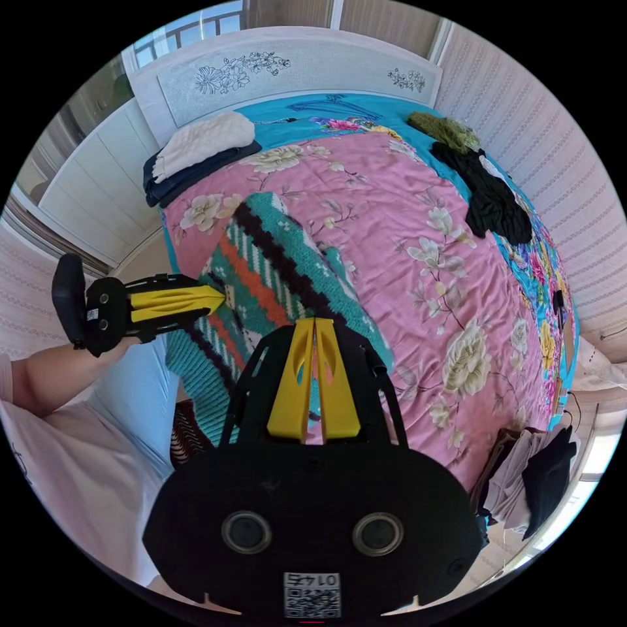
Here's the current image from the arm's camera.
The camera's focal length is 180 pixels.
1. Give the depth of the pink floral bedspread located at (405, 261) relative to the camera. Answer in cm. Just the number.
38.1
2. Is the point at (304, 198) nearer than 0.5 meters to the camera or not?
yes
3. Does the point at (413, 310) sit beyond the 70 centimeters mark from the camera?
no
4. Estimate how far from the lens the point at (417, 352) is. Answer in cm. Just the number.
35.0
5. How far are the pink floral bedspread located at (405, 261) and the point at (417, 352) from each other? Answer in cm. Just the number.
20.6
